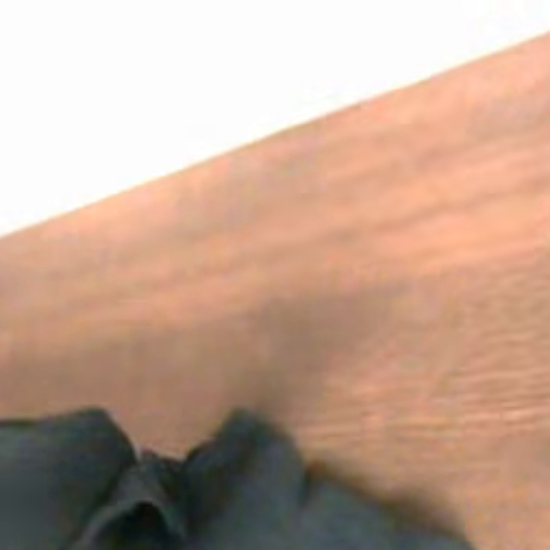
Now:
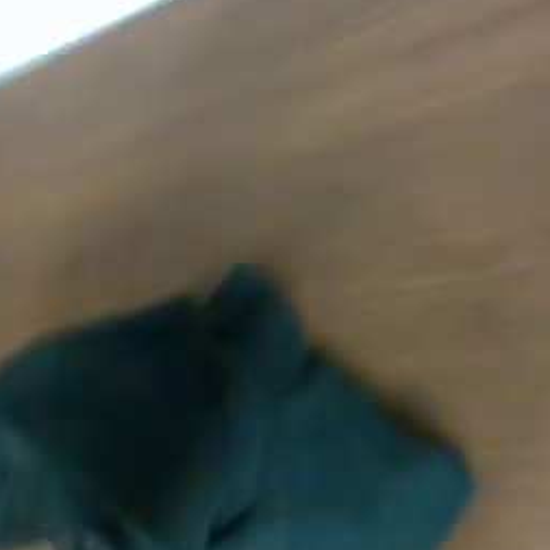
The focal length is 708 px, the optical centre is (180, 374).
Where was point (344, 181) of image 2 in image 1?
[407, 317]
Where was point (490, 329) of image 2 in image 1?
out of view
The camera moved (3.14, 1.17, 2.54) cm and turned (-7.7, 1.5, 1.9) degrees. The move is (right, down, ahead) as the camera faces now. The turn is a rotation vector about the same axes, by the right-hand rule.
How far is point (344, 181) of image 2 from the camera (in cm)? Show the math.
Same point in image 1: (407, 317)
Lens distortion: small
Corrected for the turn = (407, 317) rotated by (7.7, -1.5, -1.9) degrees = (388, 213)
Shift in x = 388 - 344 = 44 px
Pixels from centre = 388 - 180 = 208 px
Depth = (focal length × move right - pixels from centre × move ahead) / shift = (708 × 3.14 - 208 × 2.54) / 44 = (2223.12 - 528.32) / 44 = 1694.8 / 44 = 38.5 cm
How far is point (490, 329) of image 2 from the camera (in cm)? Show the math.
Same point in image 1: out of view, so can't triangulate
Depth ≈ 32.5 cm
